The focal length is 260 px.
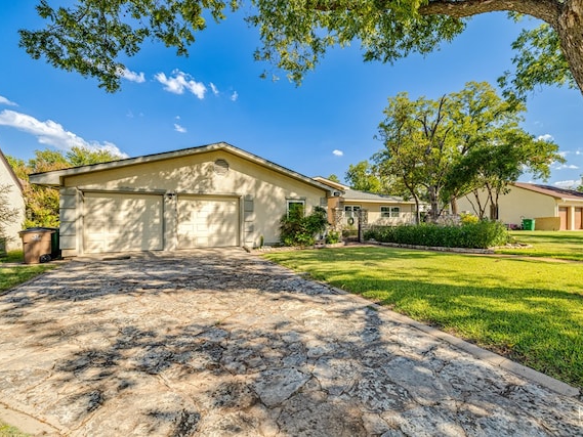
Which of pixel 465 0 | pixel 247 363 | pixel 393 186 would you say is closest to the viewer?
pixel 247 363

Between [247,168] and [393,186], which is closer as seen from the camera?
[247,168]

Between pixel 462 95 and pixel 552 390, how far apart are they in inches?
847

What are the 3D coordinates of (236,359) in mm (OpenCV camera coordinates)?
(-524, 1363, 2536)

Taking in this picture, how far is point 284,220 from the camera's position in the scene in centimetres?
1167

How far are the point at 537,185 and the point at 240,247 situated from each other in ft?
109

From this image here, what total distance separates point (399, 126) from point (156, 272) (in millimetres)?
16008

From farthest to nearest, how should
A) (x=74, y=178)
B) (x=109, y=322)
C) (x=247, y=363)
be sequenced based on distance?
(x=74, y=178) → (x=109, y=322) → (x=247, y=363)

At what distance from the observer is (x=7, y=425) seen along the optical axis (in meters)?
1.77

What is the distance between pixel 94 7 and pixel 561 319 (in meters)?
11.0

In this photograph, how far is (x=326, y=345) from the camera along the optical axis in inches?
109

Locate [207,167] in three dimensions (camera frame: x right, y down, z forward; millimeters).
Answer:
(-3350, -2058, 10691)

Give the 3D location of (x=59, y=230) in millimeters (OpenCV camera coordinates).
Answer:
(-7531, 408, 8936)

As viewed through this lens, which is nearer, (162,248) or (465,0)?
(465,0)

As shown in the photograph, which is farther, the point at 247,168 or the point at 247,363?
the point at 247,168

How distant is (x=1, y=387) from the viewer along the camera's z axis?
7.29ft

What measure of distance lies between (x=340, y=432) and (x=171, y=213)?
10.0 meters

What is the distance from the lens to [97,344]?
2.91 meters

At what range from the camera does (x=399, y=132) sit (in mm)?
16465

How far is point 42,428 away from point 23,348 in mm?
1638

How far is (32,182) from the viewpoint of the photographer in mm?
8344

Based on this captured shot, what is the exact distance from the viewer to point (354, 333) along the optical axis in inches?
120

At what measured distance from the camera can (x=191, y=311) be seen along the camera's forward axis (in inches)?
154
